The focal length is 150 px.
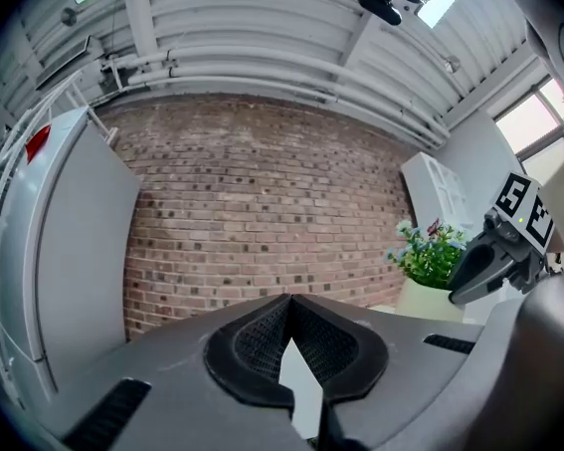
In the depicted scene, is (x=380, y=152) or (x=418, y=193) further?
(x=380, y=152)

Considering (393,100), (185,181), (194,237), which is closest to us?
(194,237)

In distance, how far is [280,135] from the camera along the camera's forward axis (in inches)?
40.27

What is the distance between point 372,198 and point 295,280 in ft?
2.785

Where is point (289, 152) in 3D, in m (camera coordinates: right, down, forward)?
(0.054, -0.515, 0.999)

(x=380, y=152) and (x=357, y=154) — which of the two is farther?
(x=380, y=152)

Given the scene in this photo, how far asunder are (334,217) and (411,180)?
0.905 metres

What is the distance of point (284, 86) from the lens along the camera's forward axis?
3.251ft

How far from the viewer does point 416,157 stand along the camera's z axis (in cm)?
98.4

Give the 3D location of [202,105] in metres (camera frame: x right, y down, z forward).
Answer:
(-0.673, -1.000, 0.971)

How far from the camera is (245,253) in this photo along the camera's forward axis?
78.2cm

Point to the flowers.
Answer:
[431,251]

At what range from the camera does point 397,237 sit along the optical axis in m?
1.018

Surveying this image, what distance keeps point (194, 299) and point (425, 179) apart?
1.821 m

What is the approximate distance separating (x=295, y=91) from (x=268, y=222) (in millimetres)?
1183

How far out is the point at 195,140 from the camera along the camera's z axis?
2.886 ft

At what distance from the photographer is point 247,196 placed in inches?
33.82

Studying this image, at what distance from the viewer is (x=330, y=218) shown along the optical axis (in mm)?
934
